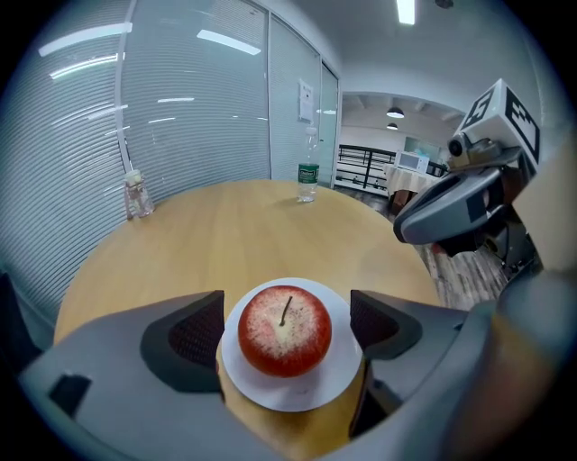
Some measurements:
Compute the depth of the point at 381,262 in camera coordinates.
Answer:
Approximately 21.2 centimetres.
Who is nearer to the camera, the point at 240,351 or the point at 238,165?
Answer:
The point at 240,351.
What's the depth of the point at 252,197 in this frame?
Answer:
Approximately 47.5 centimetres.
Which of the point at 329,213 or the point at 251,106 is the shorter distance from the camera?
Answer:
The point at 329,213.
Could you estimate how far the point at 304,254 is from the camera?
Answer:
Approximately 23.6 centimetres.
